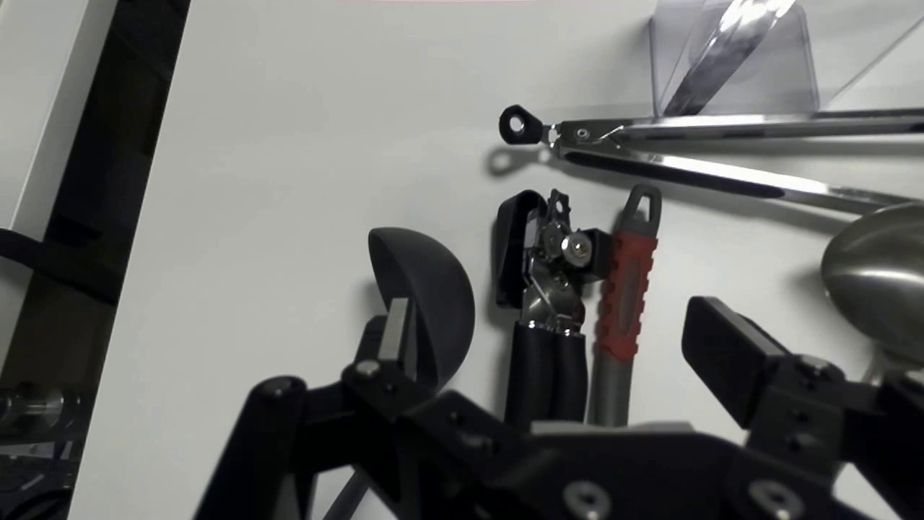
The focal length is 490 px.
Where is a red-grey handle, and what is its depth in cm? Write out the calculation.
Pixel: (627, 289)
Endpoints: (600, 300), (644, 308)
Span in pixels = √((644 − 600)² + (308 − 300)²) = 45 px
Physical span ≈ 2.4 cm
Distance from the camera = focal length × physical span ÷ span in pixels = 490 × 2.4 ÷ 45 = 26.1 cm
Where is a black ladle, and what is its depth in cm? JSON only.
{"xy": [440, 289], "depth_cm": 22.2}
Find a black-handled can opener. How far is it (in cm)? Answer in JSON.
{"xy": [548, 303], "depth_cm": 26.2}
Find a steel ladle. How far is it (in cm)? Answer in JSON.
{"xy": [881, 277], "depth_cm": 24.7}
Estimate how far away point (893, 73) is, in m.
0.31
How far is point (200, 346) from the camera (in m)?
0.31
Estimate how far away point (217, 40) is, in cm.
38.3
